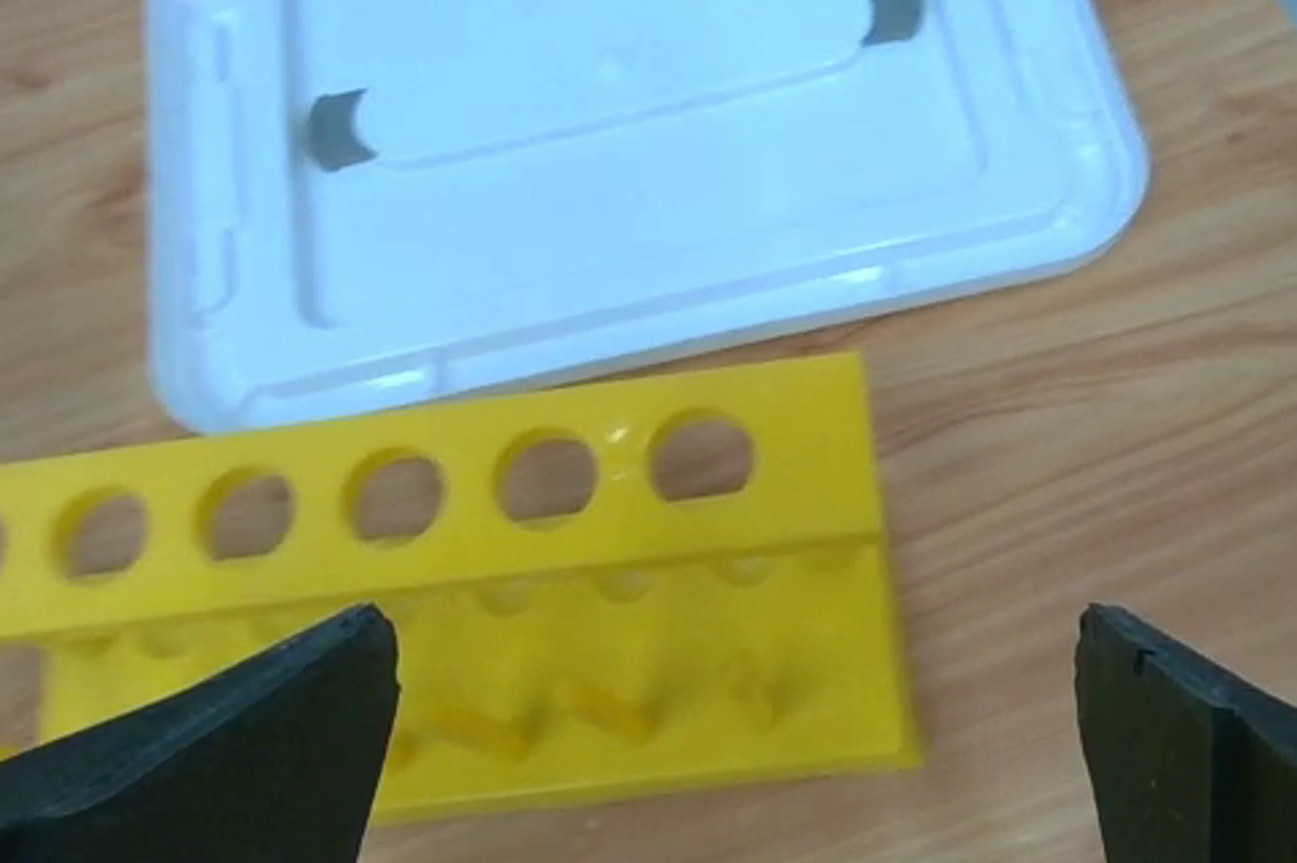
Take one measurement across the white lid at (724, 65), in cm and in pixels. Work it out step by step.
Real size: about 30.2 cm
Edge pixels: (151, 159), (1088, 7)
Size in pixels = sqrt((1088 - 151)^2 + (159 - 7)^2) = 949 px
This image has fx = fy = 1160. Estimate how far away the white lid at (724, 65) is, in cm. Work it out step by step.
Depth = focal length * real size / size in pixels = 1160 * 30.2 / 949 = 36.9 cm
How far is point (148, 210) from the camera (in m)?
0.372
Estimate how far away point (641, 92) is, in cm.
36.6
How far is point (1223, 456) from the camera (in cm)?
31.4
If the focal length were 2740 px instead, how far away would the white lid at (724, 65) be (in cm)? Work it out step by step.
Depth = focal length * real size / size in pixels = 2740 * 30.2 / 949 = 87.2 cm
